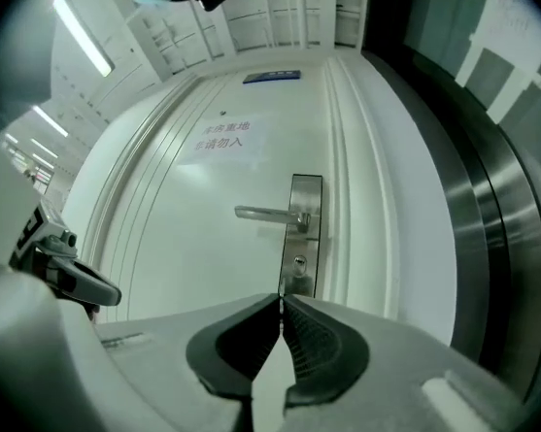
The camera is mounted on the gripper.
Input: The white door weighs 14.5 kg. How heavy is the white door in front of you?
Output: The white door weighs 14.5 kg.
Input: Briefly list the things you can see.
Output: Door, lever handle, lock plate, paper notice, blue sign, ceiling lights, gripper
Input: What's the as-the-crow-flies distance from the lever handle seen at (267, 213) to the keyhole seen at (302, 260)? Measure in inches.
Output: 4.3 inches.
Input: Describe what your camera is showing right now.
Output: A closed white door with a metal lever handle and a paper notice on it is seen past the dark-tipped jaws of a gripper, with ceiling lights at the upper left.
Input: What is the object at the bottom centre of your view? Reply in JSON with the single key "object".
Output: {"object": "gripper"}
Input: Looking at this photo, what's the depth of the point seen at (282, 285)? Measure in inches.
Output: 9.9 inches.
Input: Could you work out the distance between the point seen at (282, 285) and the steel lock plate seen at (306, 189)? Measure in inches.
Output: 8.1 inches.
